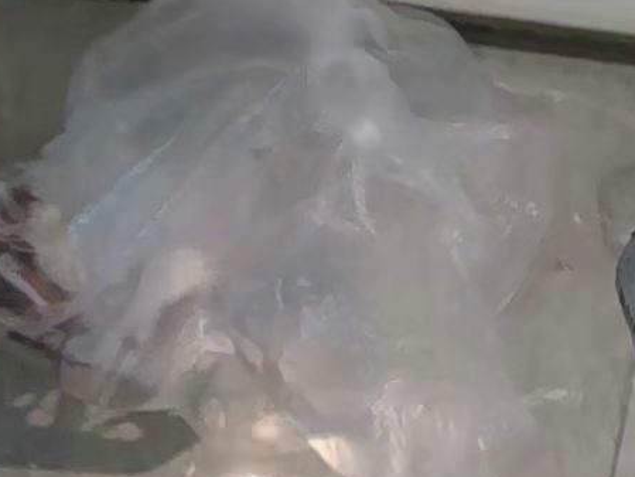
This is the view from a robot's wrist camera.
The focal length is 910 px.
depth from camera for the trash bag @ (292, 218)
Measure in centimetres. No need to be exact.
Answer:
In this image, the depth of the trash bag @ (292, 218) is roughly 46 cm.
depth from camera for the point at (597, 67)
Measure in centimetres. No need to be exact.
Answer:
In this image, the depth of the point at (597, 67) is roughly 65 cm.
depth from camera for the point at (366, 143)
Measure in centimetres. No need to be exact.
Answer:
In this image, the depth of the point at (366, 143) is roughly 43 cm.
